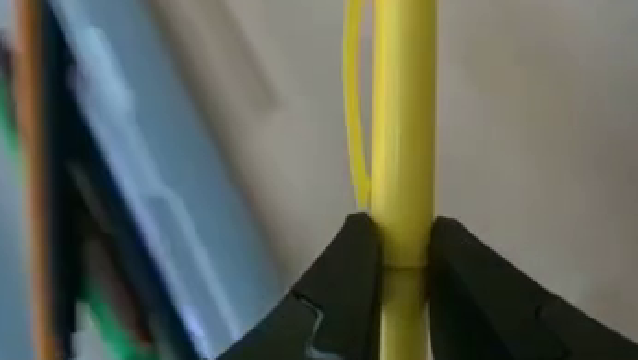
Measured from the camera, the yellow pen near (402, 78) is 95 mm away.
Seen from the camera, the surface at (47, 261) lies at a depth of 208 mm.
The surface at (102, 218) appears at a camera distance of 205 mm.
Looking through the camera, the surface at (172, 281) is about 189 mm away.
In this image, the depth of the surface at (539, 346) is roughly 62 mm.
